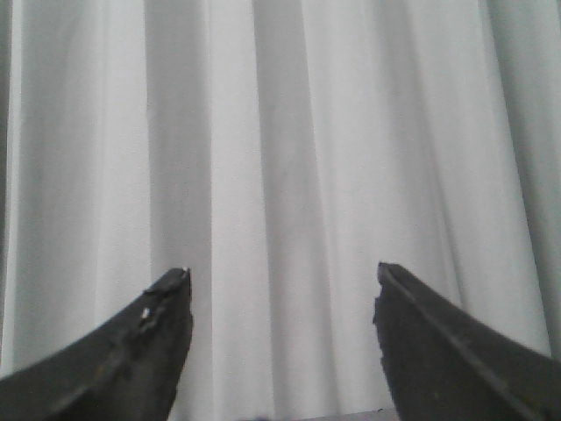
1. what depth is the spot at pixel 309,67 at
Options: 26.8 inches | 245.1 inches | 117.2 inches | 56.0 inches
26.8 inches
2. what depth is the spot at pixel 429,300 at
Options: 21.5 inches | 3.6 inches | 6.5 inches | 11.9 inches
3.6 inches
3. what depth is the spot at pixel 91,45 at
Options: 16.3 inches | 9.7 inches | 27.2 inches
27.2 inches
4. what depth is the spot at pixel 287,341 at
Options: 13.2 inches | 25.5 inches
25.5 inches
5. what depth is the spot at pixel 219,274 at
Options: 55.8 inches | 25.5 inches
25.5 inches
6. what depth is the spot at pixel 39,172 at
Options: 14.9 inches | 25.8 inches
25.8 inches
